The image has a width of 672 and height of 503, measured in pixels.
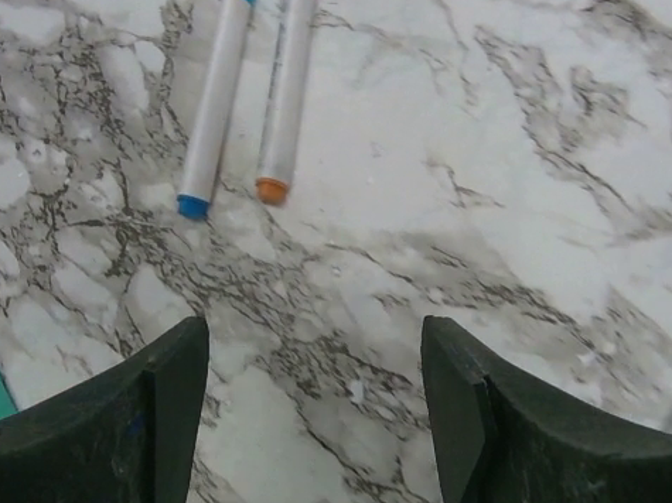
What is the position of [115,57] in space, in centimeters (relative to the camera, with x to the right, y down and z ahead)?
(-9.5, -8.4, 24.0)

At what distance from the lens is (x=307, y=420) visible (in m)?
0.21

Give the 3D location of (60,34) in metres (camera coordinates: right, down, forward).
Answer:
(-0.121, -0.095, 0.244)

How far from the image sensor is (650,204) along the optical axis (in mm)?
210

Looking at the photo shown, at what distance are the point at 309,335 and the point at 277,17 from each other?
133 millimetres

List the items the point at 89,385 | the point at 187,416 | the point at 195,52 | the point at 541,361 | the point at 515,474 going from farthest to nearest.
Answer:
the point at 195,52 → the point at 541,361 → the point at 187,416 → the point at 89,385 → the point at 515,474

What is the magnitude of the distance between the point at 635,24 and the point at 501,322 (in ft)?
0.43

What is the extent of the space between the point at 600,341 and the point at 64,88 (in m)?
0.24

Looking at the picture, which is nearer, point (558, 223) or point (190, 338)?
point (190, 338)

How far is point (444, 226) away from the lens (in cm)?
21.7

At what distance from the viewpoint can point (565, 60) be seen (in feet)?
0.73

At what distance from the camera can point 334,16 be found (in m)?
0.23

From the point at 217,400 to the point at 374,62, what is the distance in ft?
0.49

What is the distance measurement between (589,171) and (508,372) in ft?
0.46

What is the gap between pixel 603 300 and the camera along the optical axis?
0.21 metres

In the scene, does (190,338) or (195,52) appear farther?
(195,52)

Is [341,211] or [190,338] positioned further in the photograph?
[341,211]

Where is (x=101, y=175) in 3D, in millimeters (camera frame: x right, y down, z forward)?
(-98, -32, 233)

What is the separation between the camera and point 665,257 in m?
0.21

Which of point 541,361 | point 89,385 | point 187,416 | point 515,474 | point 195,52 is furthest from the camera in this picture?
point 195,52

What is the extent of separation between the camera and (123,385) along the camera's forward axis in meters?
0.10

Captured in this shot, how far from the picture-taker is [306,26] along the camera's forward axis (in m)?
0.23

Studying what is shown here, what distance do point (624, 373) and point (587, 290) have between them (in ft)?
0.11
